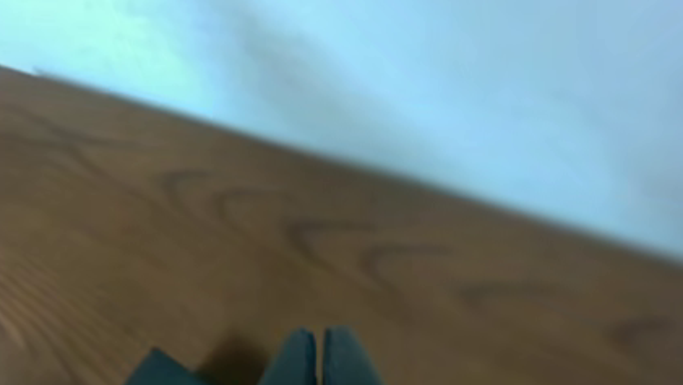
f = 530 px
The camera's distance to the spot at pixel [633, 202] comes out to 50.3 centimetres.
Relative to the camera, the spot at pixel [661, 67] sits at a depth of 40.1 centimetres.
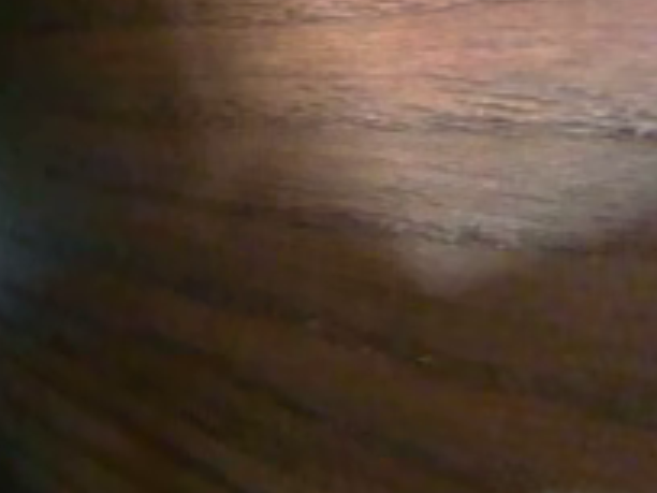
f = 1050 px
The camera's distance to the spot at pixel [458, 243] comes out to 6.9 centimetres.
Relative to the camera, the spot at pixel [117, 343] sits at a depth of 10.2 centimetres.
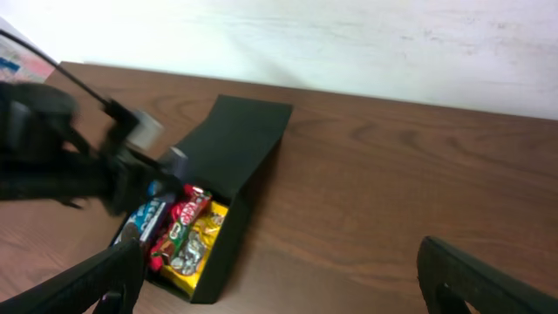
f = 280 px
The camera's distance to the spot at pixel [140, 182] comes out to 35.8 centimetres.
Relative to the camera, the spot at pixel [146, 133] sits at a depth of 35.8 centimetres.
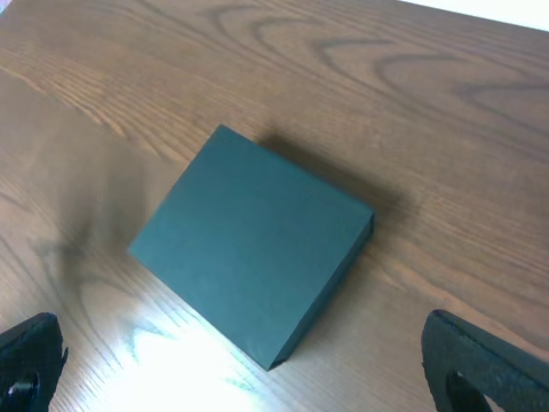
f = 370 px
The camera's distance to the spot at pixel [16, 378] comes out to 7.2 centimetres.
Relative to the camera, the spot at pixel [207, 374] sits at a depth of 43.0 centimetres.
